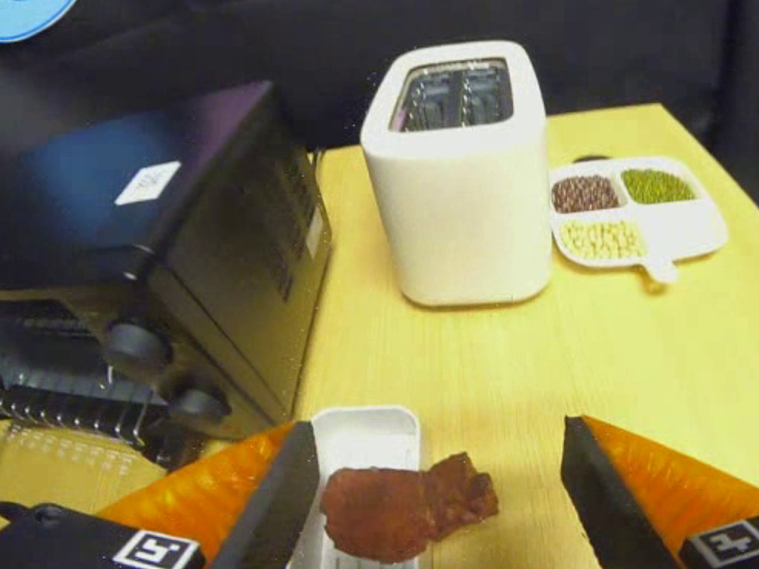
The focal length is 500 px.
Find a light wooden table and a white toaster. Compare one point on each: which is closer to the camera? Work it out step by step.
Light wooden table: pixel (756, 389), depth ≈ 26.0 cm
White toaster: pixel (460, 176), depth ≈ 30.0 cm
Compare the depths: 26.0 < 30.0
Closer to the camera: light wooden table
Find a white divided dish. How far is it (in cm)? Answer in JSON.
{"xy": [647, 226], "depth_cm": 39.0}
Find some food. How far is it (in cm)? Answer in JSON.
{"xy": [406, 511], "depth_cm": 21.6}
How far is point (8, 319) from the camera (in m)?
0.35
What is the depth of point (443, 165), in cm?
29.6
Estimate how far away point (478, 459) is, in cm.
26.8
